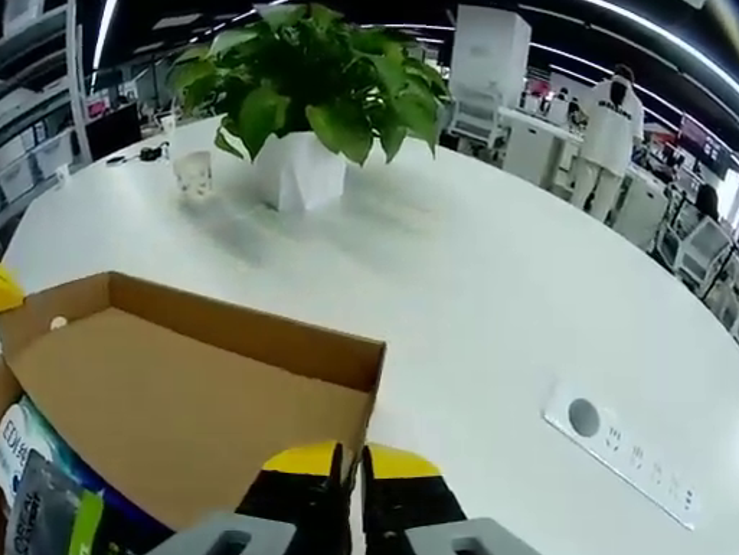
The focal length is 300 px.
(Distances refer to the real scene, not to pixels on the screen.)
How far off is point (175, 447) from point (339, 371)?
124 millimetres

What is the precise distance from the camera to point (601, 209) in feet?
6.391

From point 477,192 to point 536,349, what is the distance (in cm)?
38.7

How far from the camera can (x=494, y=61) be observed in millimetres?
3787

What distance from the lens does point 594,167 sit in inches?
71.75

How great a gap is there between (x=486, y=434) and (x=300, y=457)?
0.177 metres

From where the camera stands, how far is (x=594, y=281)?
0.386 meters

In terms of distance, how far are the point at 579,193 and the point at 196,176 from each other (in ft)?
8.588

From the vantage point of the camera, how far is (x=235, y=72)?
0.289 metres

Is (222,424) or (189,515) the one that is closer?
(189,515)

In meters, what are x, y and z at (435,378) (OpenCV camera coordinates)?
(0.057, 0.085, 0.244)

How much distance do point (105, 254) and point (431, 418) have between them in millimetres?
494

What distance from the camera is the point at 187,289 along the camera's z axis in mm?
299

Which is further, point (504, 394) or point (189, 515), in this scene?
point (504, 394)

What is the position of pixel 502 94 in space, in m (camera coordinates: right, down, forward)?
(2.216, -3.058, 4.040)

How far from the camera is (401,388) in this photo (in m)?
0.234

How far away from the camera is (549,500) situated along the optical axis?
0.514 feet

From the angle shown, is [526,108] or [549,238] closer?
[549,238]

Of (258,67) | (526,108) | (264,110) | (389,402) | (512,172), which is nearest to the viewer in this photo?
(389,402)

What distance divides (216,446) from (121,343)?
0.142 metres

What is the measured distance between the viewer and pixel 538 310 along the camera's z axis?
32.2cm

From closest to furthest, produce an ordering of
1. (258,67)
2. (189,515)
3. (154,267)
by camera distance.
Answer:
(189,515)
(258,67)
(154,267)

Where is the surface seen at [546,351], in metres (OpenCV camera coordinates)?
(0.188, 0.073, 0.275)
